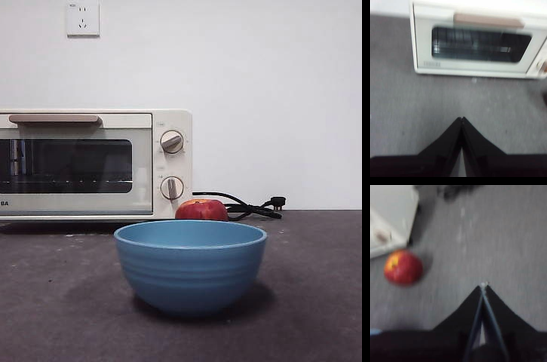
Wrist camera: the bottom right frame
Does the apple at (403, 267) lie closer than 30 in to the tips of the claw? Yes
